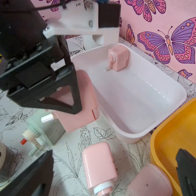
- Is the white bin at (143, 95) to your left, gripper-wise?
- No.
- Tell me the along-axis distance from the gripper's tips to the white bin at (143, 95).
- 32.5 cm.
